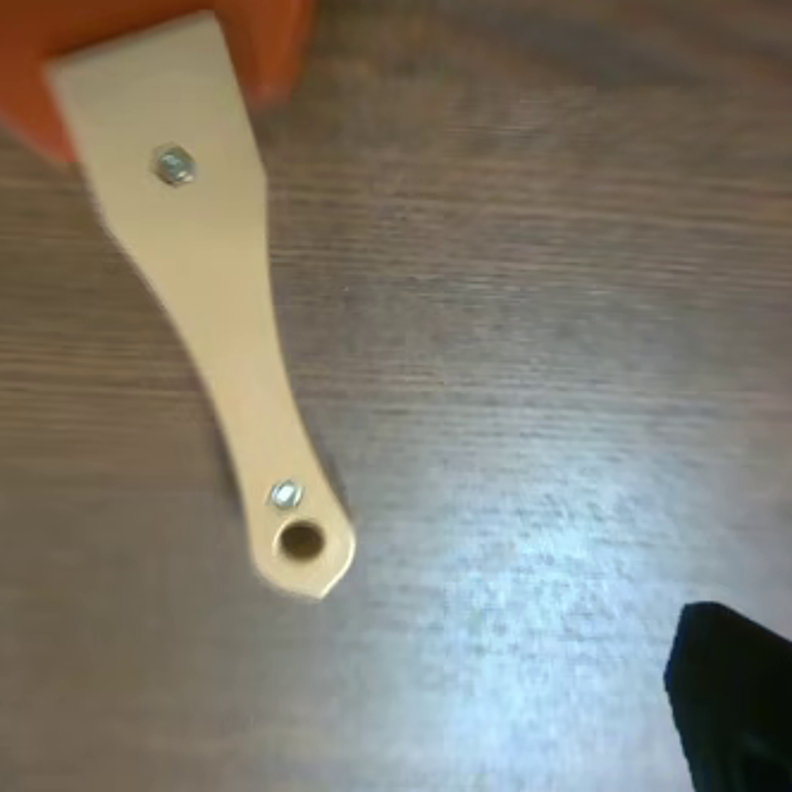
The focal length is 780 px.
Shift the hand to face the orange scraper blade seen at column 8, row 1: how much over and up or down in centimeters? No need to be exact.
Approximately 5 cm to the left and 7 cm up.
Is the orange scraper blade seen at column 8, row 1 still farther away than 20 cm along the line the tool tip is pointing?
No
